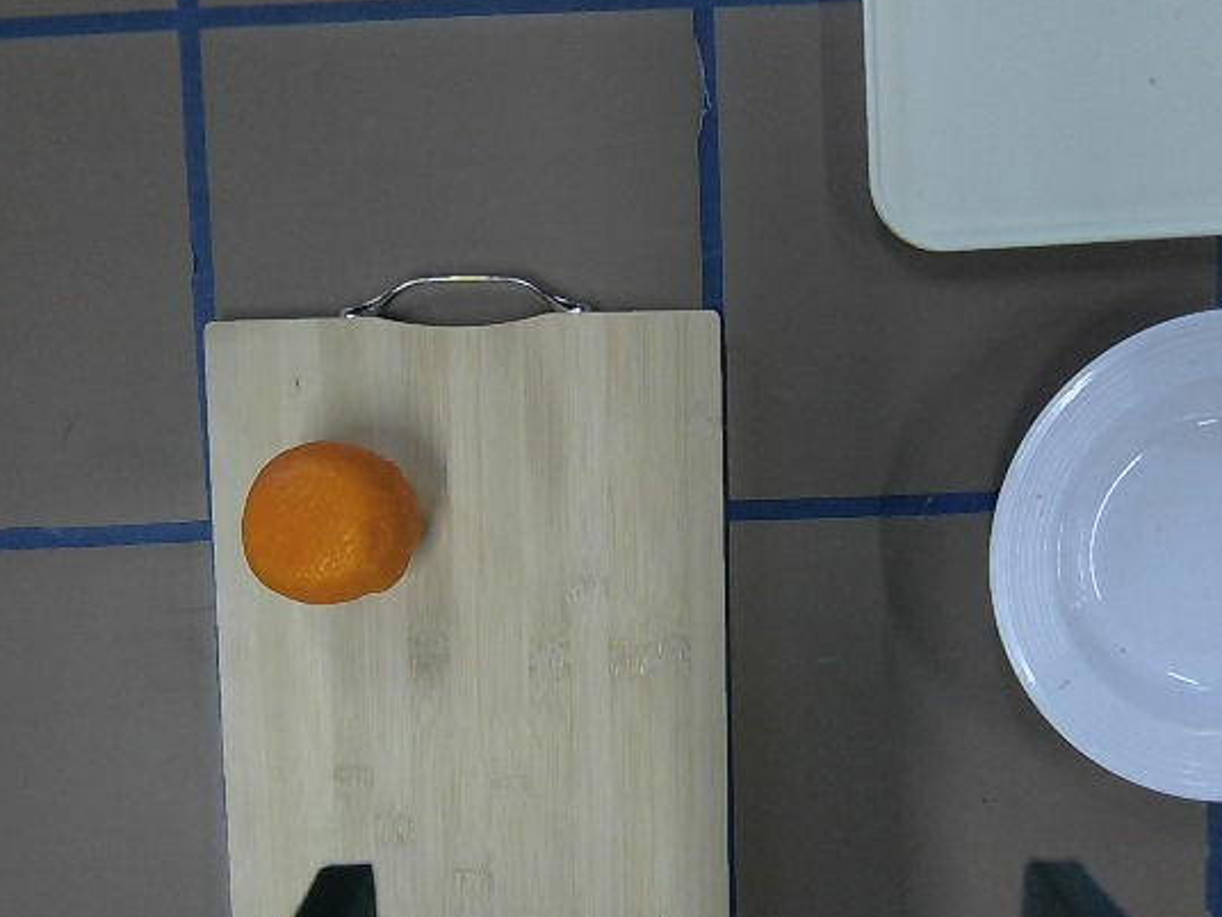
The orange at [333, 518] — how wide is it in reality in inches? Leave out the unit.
3.0
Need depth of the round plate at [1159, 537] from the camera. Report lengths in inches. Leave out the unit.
19.8
